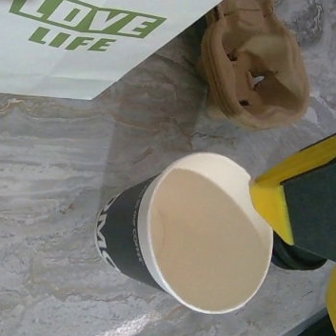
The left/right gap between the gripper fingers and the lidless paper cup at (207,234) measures 49 mm to the right.
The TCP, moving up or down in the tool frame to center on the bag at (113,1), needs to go 57 mm up.
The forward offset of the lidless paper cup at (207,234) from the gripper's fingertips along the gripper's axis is 148 mm.
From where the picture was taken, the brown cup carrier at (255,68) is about 380 mm away.
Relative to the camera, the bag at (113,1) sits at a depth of 168 mm.
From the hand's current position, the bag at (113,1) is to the left.
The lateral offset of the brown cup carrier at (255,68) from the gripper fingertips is 117 mm to the right.
